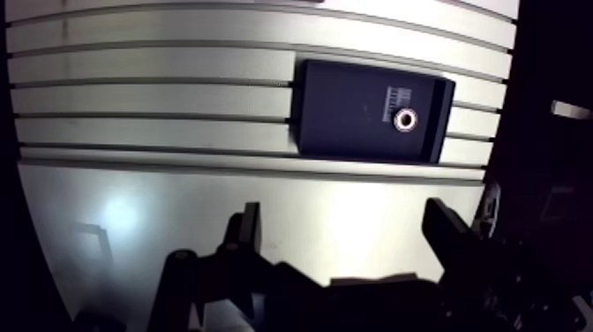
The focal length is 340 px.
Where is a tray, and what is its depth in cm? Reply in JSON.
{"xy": [335, 124], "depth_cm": 45.4}
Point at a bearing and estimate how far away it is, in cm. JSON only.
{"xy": [407, 120], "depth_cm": 45.1}
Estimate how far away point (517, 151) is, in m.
1.550
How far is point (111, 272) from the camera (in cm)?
54.1
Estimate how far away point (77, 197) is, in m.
0.473
